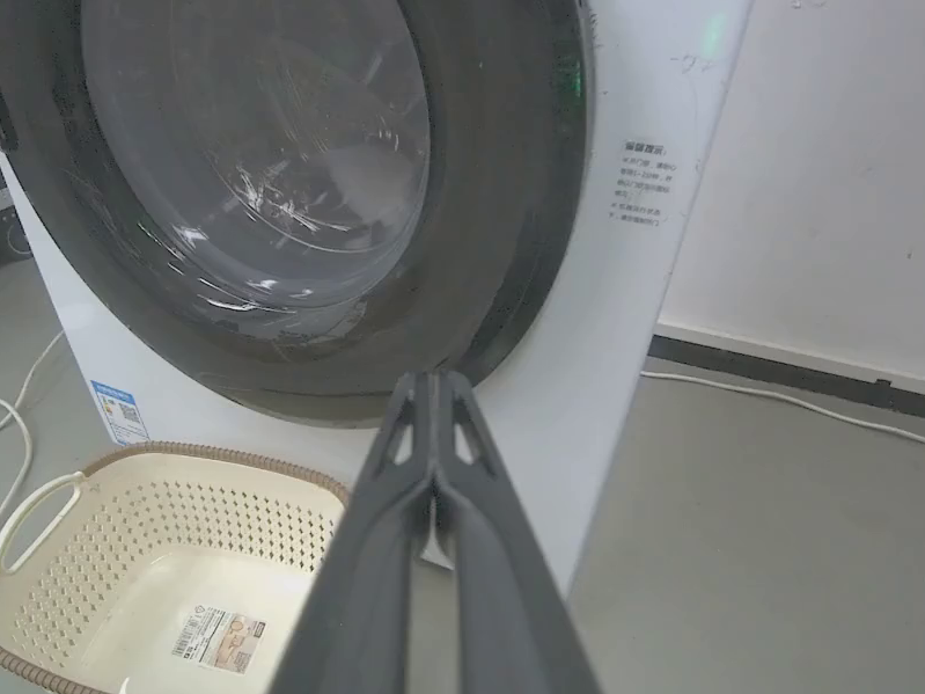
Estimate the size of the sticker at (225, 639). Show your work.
True size ≈ 8.2 cm
Opposite edges: (183, 626), (256, 650)
Apparent size = √((256 - 183)² + (650 - 626)²) = 77 px
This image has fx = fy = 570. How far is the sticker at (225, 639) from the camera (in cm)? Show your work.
Distance = focal length · true size / apparent size = 570 · 8.2 / 77 = 60.7 cm
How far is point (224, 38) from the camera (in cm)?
41.7
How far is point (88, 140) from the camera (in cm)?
46.4
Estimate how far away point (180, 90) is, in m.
0.454
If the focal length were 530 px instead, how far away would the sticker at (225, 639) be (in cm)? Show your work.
Distance = focal length · true size / apparent size = 530 · 8.2 / 77 = 56.4 cm
